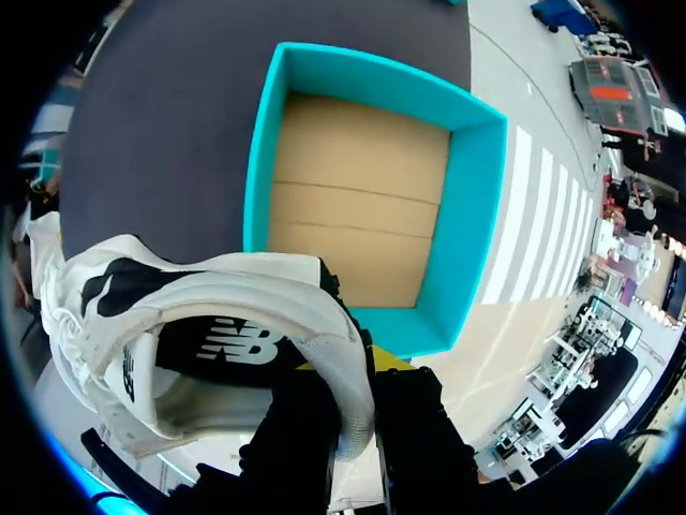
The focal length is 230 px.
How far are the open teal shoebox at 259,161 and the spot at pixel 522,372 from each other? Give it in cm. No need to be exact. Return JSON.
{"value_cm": 414}
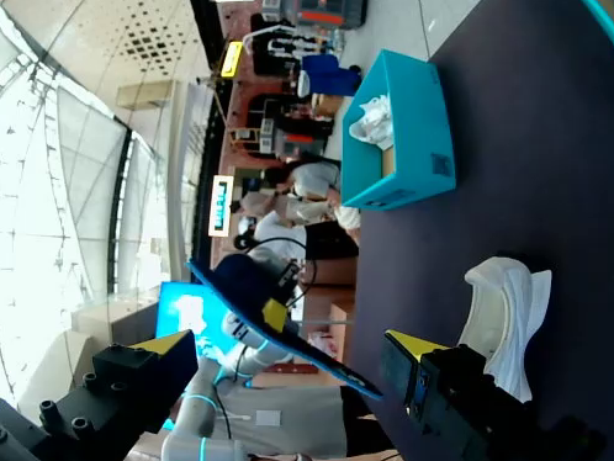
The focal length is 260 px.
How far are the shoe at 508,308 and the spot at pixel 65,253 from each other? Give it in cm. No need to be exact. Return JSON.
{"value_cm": 544}
